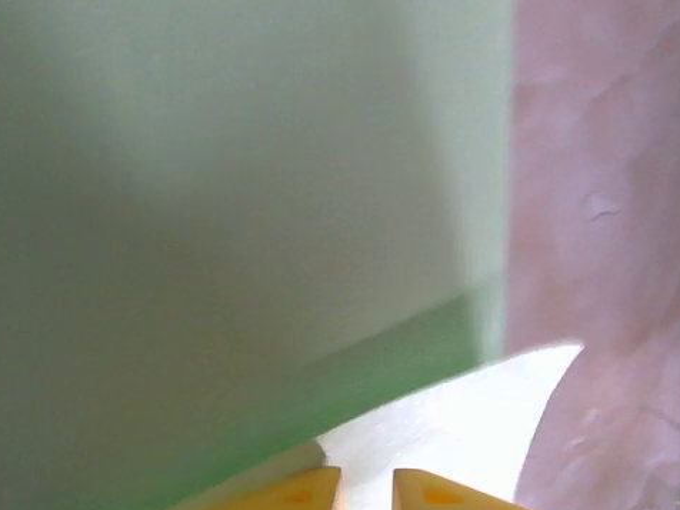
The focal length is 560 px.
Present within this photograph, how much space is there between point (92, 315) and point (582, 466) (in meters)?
0.17

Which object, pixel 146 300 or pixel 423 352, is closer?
pixel 146 300

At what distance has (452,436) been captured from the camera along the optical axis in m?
0.12

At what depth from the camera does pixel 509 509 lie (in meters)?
0.07

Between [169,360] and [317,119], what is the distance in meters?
0.04

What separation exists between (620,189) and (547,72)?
0.156ft

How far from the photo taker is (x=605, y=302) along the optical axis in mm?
154

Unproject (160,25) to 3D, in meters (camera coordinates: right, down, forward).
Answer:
(-0.021, -0.026, 0.067)

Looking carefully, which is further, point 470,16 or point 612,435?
point 612,435

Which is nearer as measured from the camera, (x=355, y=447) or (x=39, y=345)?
(x=39, y=345)

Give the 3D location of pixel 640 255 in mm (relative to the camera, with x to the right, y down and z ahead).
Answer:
(88, 0, 160)

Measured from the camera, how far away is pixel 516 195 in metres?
0.12

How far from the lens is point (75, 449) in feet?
0.24

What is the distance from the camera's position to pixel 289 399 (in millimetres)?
93

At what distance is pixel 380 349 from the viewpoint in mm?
103

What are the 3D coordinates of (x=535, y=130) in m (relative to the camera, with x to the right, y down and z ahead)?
(0.040, -0.025, 0.114)

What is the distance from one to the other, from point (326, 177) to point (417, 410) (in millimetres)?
56

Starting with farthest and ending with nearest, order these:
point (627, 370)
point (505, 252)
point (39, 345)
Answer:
point (627, 370)
point (505, 252)
point (39, 345)

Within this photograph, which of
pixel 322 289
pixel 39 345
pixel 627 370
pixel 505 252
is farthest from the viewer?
pixel 627 370

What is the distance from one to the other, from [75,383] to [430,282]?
0.207ft

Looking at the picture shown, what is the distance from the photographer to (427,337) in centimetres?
11.1

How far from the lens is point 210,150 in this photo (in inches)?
2.92

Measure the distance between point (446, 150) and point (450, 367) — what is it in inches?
1.82
